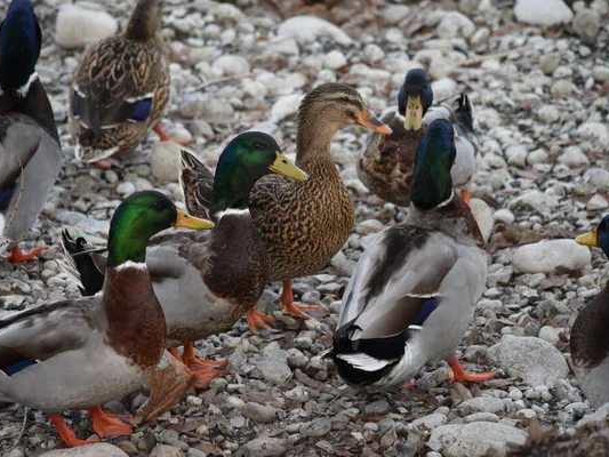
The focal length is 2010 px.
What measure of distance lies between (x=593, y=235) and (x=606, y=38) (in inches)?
345

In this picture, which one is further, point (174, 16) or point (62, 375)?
point (174, 16)

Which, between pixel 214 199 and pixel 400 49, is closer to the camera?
pixel 214 199

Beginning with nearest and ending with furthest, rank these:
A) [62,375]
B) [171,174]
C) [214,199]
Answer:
[62,375] → [214,199] → [171,174]

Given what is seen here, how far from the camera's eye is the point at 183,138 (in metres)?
15.1

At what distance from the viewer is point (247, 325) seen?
430 inches

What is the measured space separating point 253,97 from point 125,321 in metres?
8.16

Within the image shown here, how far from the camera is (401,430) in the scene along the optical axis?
8.65 metres

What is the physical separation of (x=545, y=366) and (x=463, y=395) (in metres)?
0.51

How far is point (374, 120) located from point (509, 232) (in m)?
1.36

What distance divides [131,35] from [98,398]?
7.29m

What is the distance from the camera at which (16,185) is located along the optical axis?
1118 cm

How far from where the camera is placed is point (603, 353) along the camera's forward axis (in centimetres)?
822

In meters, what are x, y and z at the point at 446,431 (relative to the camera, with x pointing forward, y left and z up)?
(8.41, -0.59, -0.85)

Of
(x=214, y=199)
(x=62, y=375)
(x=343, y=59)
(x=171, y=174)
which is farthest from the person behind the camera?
(x=343, y=59)

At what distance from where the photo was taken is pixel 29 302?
10877mm

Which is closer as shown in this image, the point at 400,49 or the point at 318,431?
the point at 318,431

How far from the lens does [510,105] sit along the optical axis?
52.5 ft

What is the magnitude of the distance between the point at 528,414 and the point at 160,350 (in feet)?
5.68

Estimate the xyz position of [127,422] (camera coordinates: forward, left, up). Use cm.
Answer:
(903, 80, -87)

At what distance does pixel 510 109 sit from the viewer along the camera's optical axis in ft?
52.4

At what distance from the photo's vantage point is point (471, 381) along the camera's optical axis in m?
9.68

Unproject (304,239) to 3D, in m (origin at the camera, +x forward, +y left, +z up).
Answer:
(10.52, 0.00, -0.06)
